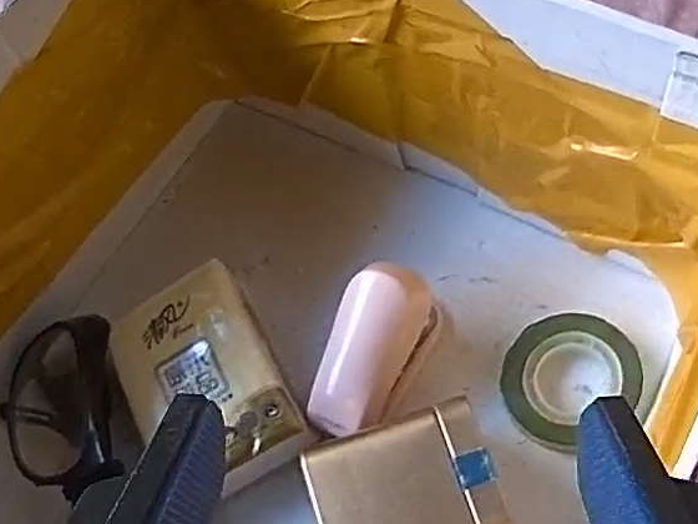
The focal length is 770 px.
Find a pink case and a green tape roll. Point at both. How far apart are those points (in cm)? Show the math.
Pink case: at (373, 348), depth ≈ 23.7 cm
Green tape roll: at (572, 367), depth ≈ 25.5 cm
Offset across the image ≈ 6.9 cm
Depth offset = 25.5 − 23.7 = 1.8 cm
Straight-line distance = √(offset across the image² + depth offset²) = √(6.9² + 1.8²) = 7.1 cm
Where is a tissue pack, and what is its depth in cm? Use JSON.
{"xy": [205, 348], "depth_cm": 25.5}
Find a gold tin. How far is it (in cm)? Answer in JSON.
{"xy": [410, 498], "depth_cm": 20.3}
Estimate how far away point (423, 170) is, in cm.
30.7
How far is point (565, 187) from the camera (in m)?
0.26
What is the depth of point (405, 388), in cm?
25.1
